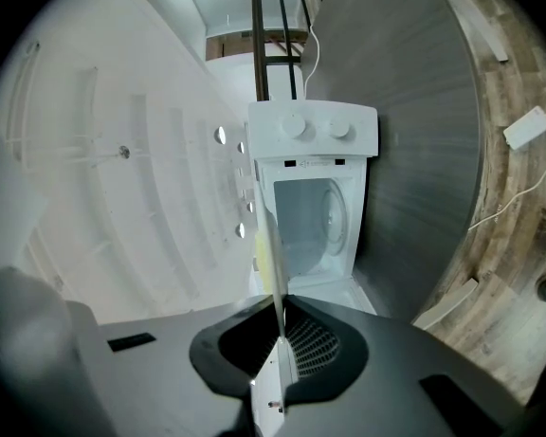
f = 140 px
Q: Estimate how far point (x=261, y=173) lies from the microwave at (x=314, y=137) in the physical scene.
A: ~5.0 inches
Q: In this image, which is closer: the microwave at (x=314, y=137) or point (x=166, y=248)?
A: The microwave at (x=314, y=137) is closest.
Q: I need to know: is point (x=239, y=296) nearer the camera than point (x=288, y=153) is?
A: no
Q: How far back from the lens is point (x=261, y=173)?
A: I'd say 9.2 inches.
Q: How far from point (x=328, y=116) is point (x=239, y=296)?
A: About 206.2 inches apart.
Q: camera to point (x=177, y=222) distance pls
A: Somewhere near 152.3 inches.
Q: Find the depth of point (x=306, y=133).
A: Around 9.7 inches.
